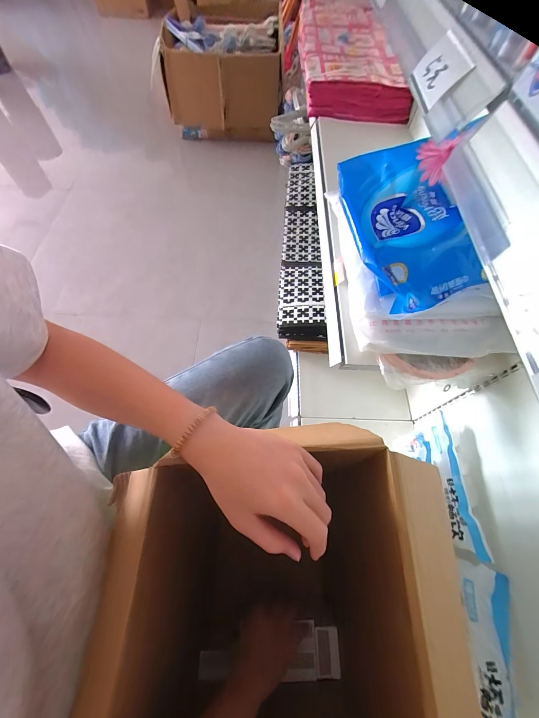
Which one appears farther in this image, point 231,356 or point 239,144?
point 239,144

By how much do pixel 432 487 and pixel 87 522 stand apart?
602 millimetres

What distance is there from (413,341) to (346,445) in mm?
331

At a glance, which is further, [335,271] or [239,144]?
[239,144]

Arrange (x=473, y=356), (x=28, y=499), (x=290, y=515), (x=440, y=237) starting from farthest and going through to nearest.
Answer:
(x=473, y=356)
(x=440, y=237)
(x=28, y=499)
(x=290, y=515)

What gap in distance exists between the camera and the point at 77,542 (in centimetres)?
28.6

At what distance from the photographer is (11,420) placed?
23.1 centimetres

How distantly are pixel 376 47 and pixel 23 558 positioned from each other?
5.207 ft

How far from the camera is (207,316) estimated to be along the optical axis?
149.9 centimetres

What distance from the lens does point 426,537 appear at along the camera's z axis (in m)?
0.608

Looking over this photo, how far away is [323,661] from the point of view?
445 mm

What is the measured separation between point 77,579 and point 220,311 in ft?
4.189

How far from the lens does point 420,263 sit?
49.9 centimetres

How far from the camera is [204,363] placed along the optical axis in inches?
16.99

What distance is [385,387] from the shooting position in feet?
2.895

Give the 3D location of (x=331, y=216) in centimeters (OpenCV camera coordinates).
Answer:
(15.1, -34.8, 69.9)

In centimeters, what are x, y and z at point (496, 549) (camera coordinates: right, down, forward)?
(43.9, 36.9, 55.6)

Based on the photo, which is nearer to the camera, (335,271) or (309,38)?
(335,271)

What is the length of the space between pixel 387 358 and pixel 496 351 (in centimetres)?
20.3

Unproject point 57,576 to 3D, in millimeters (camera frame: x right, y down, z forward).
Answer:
(-205, 211, 278)

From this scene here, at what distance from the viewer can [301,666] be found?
17.44 inches

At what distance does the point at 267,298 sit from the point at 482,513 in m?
1.121

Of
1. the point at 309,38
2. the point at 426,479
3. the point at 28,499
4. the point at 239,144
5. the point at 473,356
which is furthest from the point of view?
the point at 239,144
